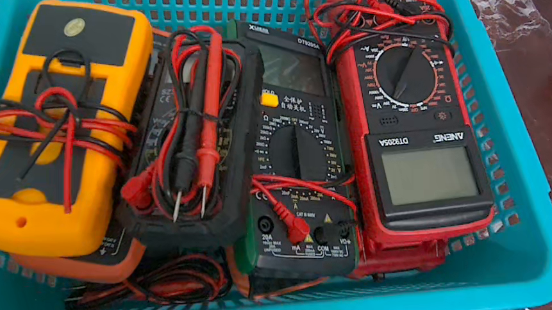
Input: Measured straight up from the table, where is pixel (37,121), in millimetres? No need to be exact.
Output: It's 132 millimeters up.
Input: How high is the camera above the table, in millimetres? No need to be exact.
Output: It's 337 millimeters up.
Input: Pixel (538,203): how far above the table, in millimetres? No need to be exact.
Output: Its height is 105 millimeters.
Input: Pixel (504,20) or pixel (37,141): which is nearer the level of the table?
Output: It's pixel (504,20).
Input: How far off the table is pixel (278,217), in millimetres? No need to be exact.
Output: It's 95 millimeters up.
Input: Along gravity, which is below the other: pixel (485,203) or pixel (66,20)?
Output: It's pixel (485,203).
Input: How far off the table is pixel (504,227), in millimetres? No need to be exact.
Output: It's 78 millimeters up.
